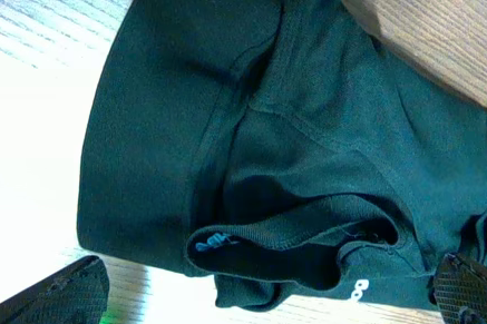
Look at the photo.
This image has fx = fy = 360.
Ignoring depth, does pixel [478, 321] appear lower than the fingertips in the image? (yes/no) Yes
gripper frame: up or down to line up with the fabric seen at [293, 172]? Down
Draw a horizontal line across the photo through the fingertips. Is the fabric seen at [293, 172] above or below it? Above
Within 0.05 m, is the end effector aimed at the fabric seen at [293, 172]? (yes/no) Yes
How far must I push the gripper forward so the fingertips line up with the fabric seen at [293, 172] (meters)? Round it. Roughly 0.11 m
